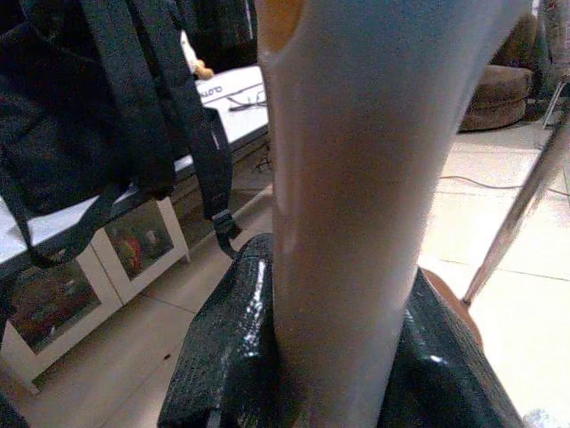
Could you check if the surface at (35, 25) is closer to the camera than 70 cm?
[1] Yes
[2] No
[1]
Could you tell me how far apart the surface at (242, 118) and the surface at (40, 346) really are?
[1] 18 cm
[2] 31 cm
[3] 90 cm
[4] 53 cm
[3]
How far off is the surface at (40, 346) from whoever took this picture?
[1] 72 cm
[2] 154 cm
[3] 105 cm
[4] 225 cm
[3]
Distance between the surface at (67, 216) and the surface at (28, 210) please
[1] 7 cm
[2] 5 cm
[2]
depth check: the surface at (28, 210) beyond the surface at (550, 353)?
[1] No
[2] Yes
[1]
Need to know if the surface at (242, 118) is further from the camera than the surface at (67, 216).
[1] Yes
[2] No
[1]
